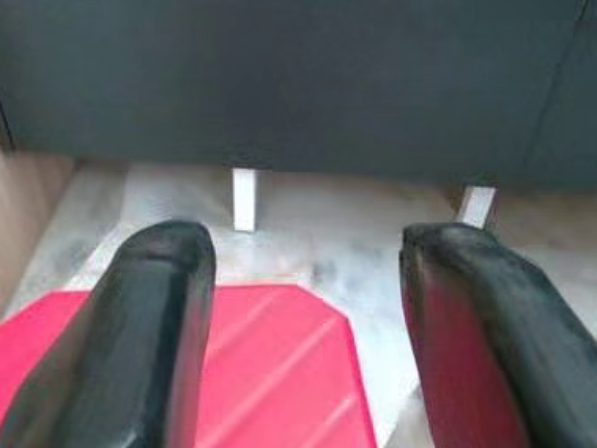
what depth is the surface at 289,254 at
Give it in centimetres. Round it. The surface at 289,254 has a depth from the camera of 114 cm.
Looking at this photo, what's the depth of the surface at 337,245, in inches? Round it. The camera is separated from the surface at 337,245 by 46 in.
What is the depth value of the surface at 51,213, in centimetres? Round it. The z-distance from the camera to the surface at 51,213 is 115 cm.
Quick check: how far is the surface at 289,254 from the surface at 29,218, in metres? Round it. From the surface at 289,254 to the surface at 29,218 it is 0.45 m.
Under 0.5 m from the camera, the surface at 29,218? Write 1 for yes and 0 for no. 0
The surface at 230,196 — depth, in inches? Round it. The camera is separated from the surface at 230,196 by 49 in.
